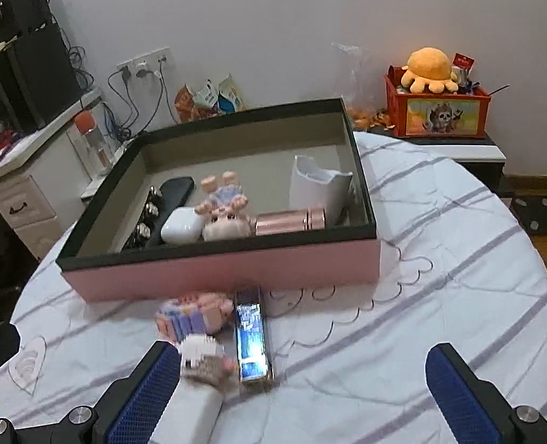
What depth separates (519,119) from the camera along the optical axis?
3.513 ft

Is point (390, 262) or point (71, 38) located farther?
point (71, 38)

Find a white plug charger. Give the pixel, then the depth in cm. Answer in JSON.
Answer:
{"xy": [189, 427], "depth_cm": 17.2}

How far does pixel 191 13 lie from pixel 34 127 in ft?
2.279

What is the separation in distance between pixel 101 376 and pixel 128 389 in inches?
7.54

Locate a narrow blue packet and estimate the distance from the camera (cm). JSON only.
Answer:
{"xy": [251, 341], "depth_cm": 21.5}

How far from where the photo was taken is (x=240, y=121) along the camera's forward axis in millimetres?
411

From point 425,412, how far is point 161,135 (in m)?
0.432

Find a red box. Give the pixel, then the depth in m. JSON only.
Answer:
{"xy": [399, 114], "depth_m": 0.962}

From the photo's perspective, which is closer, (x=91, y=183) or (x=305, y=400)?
(x=305, y=400)

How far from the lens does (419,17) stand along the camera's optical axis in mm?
911

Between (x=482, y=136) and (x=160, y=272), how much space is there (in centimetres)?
110.3

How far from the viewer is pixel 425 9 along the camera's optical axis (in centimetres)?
88.8

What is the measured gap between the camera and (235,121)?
0.412 metres

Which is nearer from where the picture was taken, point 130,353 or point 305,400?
point 305,400

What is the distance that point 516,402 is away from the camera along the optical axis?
0.143 metres

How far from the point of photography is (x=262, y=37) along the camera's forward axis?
105.0 cm

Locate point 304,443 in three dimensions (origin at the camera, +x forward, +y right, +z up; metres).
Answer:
(0.163, 0.016, -0.129)

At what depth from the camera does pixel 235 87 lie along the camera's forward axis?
116.7 cm

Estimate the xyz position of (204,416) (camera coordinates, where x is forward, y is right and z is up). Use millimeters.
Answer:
(179, -46, -120)

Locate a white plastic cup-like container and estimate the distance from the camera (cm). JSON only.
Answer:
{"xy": [320, 190], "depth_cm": 26.6}
